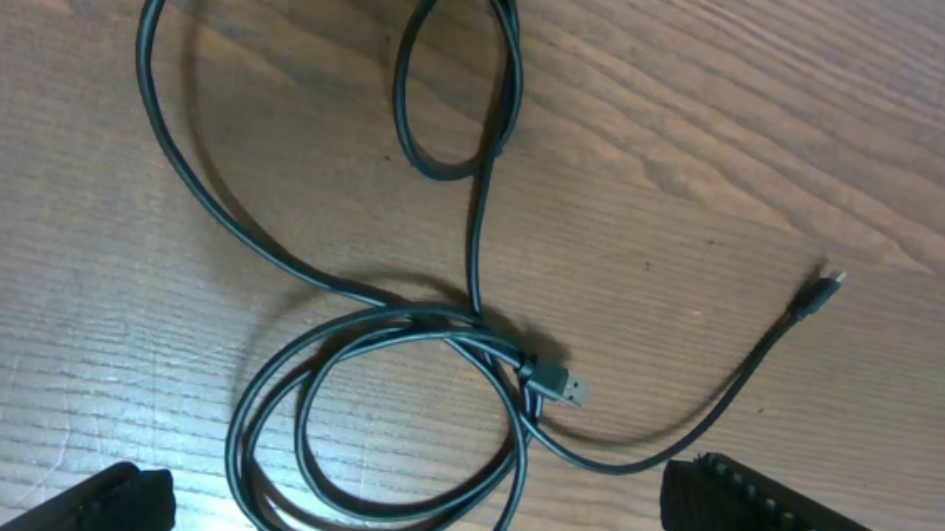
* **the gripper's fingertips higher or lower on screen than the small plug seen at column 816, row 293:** Lower
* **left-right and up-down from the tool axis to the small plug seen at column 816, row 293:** Right 21.4 centimetres / down 5.3 centimetres
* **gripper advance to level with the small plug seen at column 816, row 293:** 18.8 centimetres
